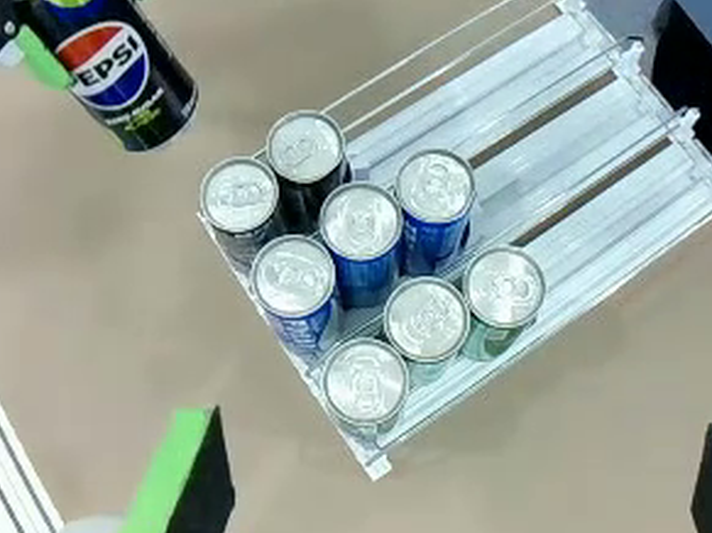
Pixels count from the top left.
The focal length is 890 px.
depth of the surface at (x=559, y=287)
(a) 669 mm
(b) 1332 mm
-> (a) 669 mm
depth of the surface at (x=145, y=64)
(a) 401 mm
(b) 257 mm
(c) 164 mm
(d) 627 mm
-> (a) 401 mm
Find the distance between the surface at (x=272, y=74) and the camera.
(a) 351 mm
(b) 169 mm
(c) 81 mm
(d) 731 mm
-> (d) 731 mm
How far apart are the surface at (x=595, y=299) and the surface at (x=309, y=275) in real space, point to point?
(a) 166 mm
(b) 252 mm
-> (b) 252 mm
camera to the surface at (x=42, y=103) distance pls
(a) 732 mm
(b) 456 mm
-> (a) 732 mm
